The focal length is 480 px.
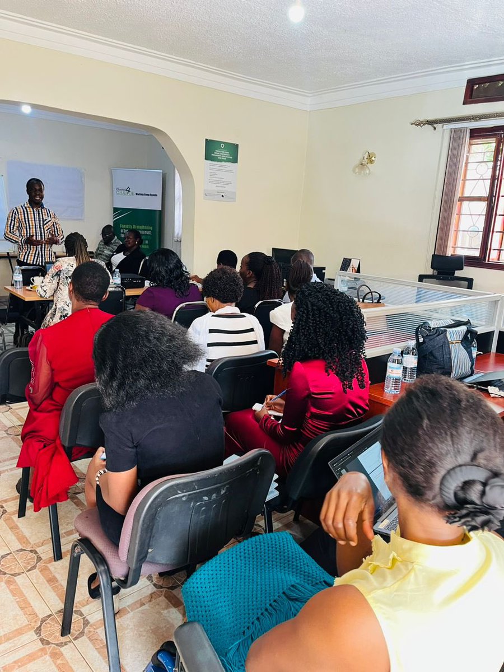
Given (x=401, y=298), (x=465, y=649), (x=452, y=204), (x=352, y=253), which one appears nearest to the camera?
(x=465, y=649)

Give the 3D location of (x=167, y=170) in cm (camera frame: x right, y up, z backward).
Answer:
(-156, 304, -884)

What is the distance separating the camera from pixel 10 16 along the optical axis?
13.3ft

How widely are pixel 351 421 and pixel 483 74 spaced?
14.2 feet

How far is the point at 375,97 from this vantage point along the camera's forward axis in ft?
17.9

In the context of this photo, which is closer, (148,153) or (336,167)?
(336,167)

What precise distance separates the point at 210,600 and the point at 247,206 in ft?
17.7

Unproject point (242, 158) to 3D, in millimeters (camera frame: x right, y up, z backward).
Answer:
(-118, 2141, -5816)

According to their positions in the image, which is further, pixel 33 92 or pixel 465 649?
pixel 33 92

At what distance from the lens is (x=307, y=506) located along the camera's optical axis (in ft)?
7.02

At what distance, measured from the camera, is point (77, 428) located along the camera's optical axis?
5.72 ft

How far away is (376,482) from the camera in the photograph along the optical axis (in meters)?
1.24

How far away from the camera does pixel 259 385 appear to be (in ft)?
8.25

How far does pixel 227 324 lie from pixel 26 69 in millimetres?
3377

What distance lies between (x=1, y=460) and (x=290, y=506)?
70.7 inches

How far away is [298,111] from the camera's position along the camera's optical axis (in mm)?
6176

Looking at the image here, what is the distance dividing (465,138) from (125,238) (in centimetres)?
395

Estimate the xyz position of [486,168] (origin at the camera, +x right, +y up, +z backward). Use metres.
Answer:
(2.32, 1.65, -4.75)

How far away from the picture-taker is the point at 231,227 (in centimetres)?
594

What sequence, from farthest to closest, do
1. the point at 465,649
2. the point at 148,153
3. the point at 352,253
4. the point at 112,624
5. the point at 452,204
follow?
the point at 148,153 → the point at 352,253 → the point at 452,204 → the point at 112,624 → the point at 465,649

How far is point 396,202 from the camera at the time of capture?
5430 mm

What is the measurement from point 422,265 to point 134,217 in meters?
5.55
